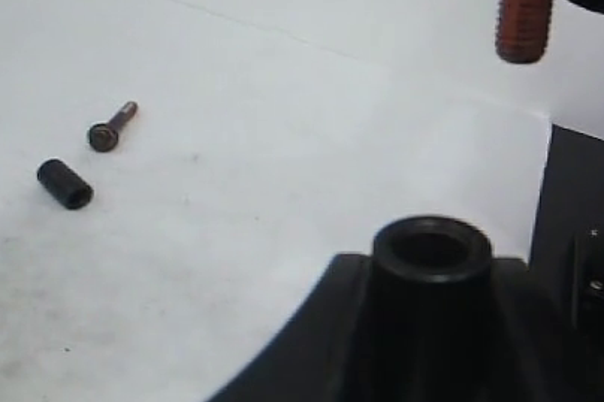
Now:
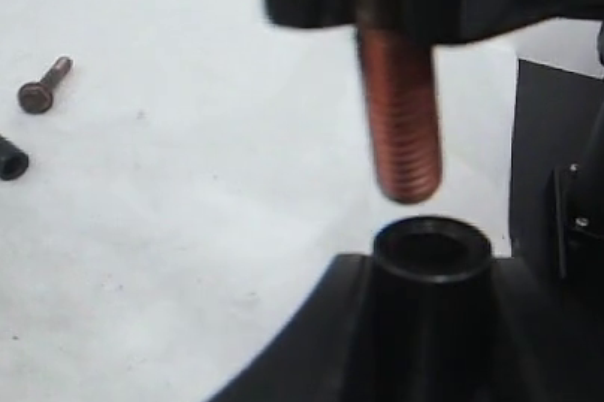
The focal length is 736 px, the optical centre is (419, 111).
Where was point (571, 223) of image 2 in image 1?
[586, 286]
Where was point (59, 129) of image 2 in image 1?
[121, 166]
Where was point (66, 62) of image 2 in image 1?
[133, 106]
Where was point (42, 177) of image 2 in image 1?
[103, 208]
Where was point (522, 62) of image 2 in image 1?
[555, 127]
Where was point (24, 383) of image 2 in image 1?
[72, 389]
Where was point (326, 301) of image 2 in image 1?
on the gripper
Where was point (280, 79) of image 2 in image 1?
[323, 132]
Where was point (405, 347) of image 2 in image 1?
moved
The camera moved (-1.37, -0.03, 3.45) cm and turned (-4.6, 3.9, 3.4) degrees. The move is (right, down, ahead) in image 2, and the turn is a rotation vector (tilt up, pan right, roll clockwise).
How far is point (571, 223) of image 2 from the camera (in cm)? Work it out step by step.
Match in image 1: (586, 286)
Lens distortion: small
With the camera's turn undone = (586, 286) rotated by (4.6, -3.9, -3.4) degrees = (540, 214)
Shift in x = 540 - 571 = -31 px
Pixels from centre = 540 - 419 = 121 px
Depth = (focal length * move right - pixels from centre * move ahead) / shift = (736 * (-1.37) - 121 * 3.45) / (-31) = (-1008.32 - 417.45) / (-31) = -1425.77 / (-31) = 46.0 cm
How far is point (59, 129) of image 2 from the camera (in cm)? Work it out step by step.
Match in image 1: (121, 166)
Lens distortion: small
With the camera's turn undone = (121, 166) rotated by (4.6, -3.9, -3.4) degrees = (64, 127)
Shift in x = 64 - 59 = 5 px, too small to triangulate
Depth ≈ 44.8 cm
